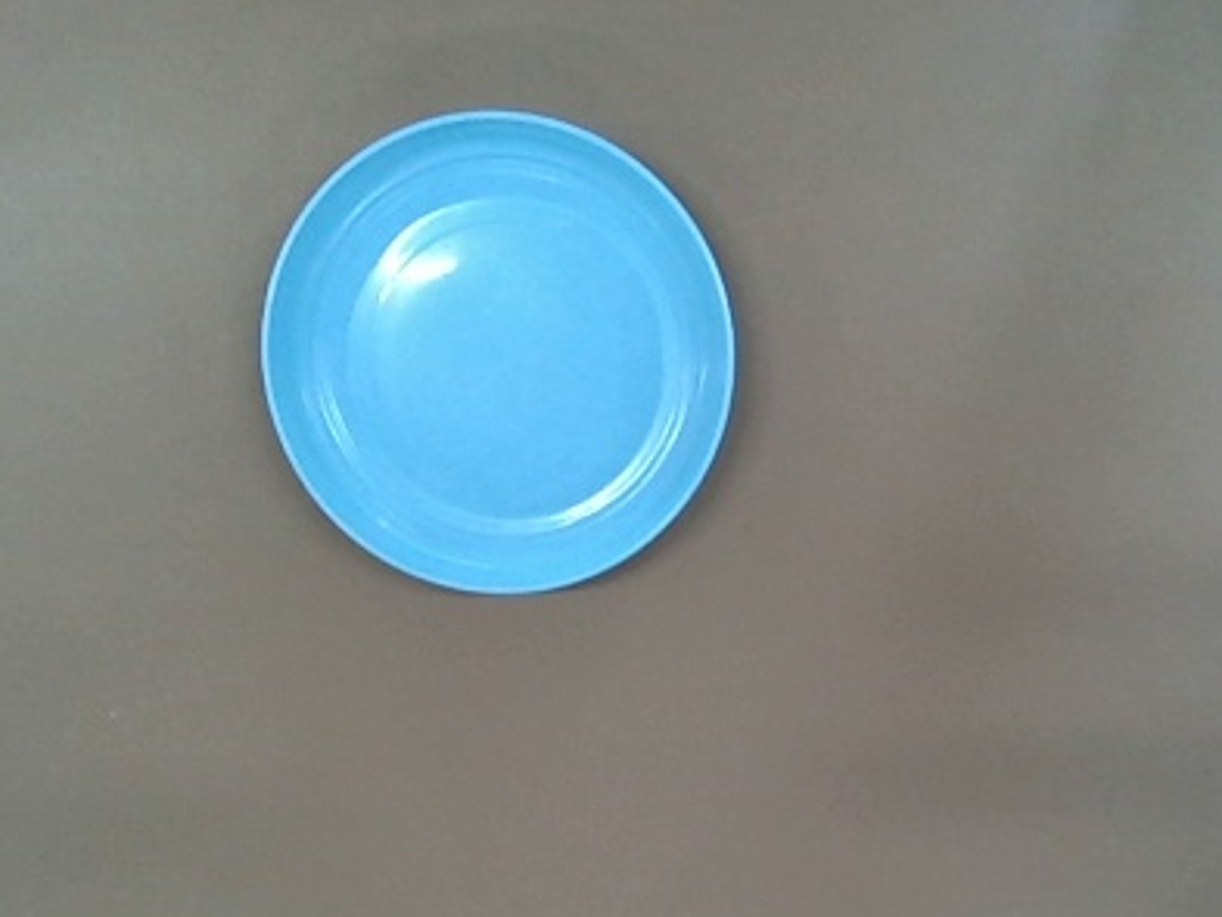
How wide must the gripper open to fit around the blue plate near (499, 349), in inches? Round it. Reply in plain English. The true width of the blue plate near (499, 349) is 8 inches.
